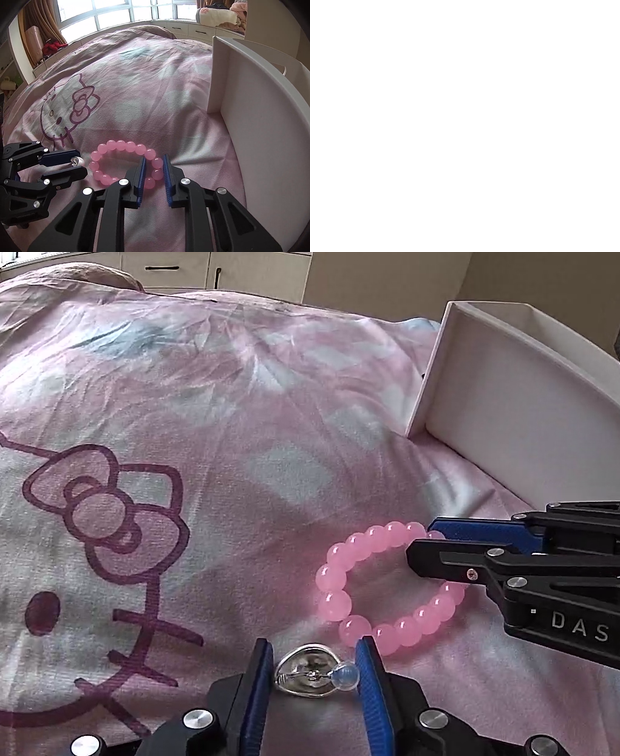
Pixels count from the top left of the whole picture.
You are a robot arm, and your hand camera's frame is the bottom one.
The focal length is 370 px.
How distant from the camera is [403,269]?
0.788m

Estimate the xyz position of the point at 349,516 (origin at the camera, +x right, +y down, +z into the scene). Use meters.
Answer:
(0.017, 0.006, 0.165)

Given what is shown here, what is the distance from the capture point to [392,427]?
236 mm

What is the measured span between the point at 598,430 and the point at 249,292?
126.4 cm

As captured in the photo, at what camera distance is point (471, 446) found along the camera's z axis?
0.762 ft

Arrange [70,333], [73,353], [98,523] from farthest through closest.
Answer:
[70,333] > [73,353] > [98,523]

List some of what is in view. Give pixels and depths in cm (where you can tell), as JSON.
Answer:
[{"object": "pale blue bead", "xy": [345, 676], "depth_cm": 10.9}, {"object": "pink Hello Kitty bedspread", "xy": [62, 533], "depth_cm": 11.7}, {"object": "pink bead bracelet", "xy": [354, 588]}]

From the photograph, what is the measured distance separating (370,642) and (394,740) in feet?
0.145

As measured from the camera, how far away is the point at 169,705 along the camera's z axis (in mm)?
90

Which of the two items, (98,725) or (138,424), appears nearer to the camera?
(98,725)

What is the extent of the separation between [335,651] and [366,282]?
37.46 inches

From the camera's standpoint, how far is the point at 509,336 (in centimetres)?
16.9

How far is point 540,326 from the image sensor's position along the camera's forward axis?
0.889 feet

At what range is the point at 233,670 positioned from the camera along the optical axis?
0.341 ft

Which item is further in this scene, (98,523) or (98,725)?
(98,523)

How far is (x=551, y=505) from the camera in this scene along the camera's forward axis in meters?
0.163

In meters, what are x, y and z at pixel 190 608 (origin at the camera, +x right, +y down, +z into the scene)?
(-0.040, 0.034, 0.115)

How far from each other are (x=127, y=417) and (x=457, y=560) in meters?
0.171
